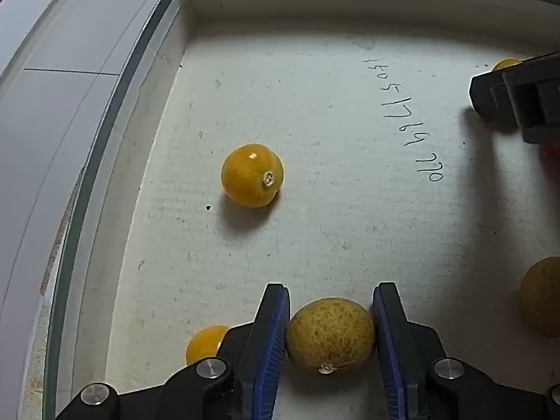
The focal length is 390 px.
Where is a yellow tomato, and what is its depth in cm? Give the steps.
Pixel: (252, 172)
Opposite edges: (236, 201), (267, 148)
Apparent span = sqrt((267 - 236)^2 + (201 - 148)^2) = 61 px
True span: about 2.1 cm
Depth = focal length * true span / apparent span = 390 * 2.1 / 61 = 13.4 cm
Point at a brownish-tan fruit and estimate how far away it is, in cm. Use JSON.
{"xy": [553, 294], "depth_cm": 10.7}
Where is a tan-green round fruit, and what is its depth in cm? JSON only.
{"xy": [329, 337], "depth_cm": 10.3}
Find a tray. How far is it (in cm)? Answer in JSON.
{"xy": [403, 189], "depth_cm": 14.3}
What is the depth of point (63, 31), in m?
1.04
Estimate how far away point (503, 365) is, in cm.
11.9
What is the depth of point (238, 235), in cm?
14.1
